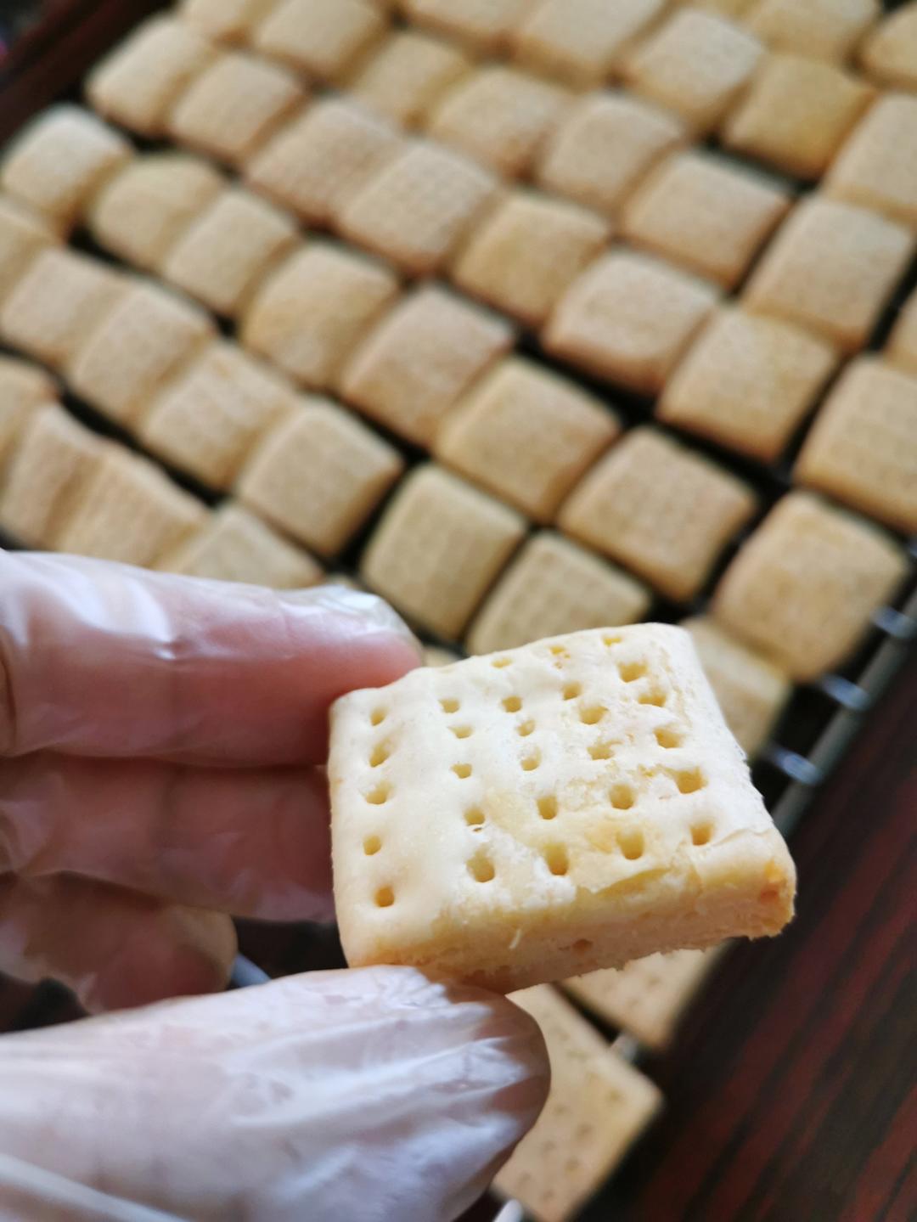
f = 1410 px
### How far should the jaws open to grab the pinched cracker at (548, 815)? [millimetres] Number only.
38

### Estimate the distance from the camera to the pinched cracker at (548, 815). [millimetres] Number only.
124

